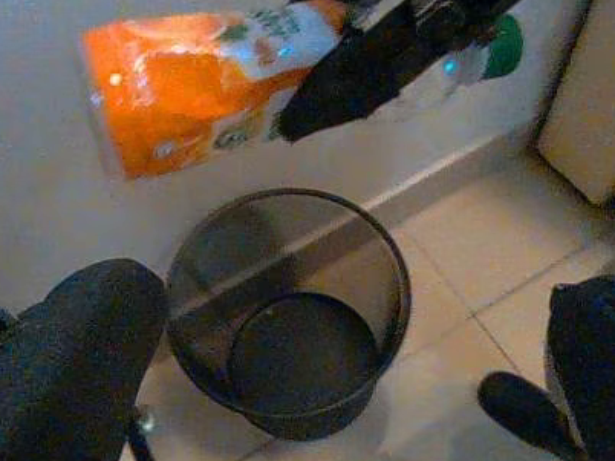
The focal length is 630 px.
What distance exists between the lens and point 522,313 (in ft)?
2.845

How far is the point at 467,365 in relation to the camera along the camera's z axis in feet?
2.734

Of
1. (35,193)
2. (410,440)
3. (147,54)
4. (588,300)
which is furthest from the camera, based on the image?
(410,440)

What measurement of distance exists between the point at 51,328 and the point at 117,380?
0.013 m

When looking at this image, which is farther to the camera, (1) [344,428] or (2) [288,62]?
(1) [344,428]

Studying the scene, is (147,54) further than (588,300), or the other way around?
(147,54)

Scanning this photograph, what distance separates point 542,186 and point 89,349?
95.0cm

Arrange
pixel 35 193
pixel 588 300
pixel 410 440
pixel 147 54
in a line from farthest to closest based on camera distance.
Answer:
pixel 410 440 > pixel 35 193 > pixel 147 54 > pixel 588 300

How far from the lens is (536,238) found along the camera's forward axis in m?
0.908

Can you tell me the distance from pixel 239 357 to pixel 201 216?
24.5 centimetres

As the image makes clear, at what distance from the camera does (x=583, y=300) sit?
9.1cm

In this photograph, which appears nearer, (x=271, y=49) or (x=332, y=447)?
(x=271, y=49)

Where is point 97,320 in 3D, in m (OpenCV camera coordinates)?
(-0.027, 0.011, 0.078)

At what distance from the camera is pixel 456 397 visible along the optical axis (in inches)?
32.10

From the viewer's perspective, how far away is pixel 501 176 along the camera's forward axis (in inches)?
37.39

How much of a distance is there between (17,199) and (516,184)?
70.3 cm

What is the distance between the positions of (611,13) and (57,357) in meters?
0.814

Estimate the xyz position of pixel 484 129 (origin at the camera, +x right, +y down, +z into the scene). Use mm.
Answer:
(255, -145, 908)

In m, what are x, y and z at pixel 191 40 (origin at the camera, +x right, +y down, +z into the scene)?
(-0.041, -0.066, 0.220)

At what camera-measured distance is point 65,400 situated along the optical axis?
68mm

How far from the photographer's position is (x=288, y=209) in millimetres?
752

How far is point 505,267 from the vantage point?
0.892 meters

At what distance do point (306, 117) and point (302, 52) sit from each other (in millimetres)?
24
